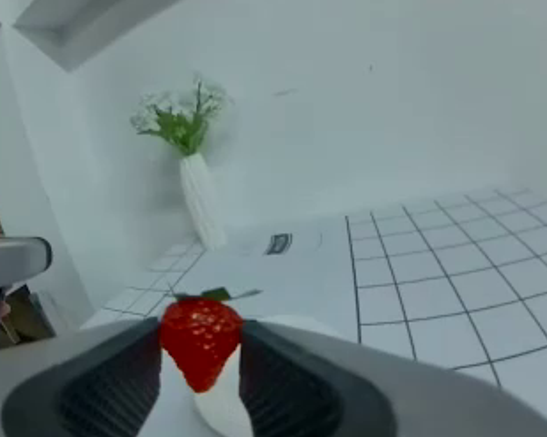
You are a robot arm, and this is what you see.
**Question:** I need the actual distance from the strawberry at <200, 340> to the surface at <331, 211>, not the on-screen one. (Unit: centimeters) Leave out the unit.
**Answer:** 50.3

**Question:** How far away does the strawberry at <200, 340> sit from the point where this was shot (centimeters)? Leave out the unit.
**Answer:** 10.3

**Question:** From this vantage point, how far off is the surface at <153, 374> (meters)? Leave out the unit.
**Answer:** 0.095

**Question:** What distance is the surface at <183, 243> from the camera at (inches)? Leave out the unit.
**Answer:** 25.0

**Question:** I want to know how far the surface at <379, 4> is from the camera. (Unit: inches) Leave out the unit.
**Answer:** 16.0

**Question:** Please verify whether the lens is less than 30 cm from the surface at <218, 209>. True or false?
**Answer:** False.

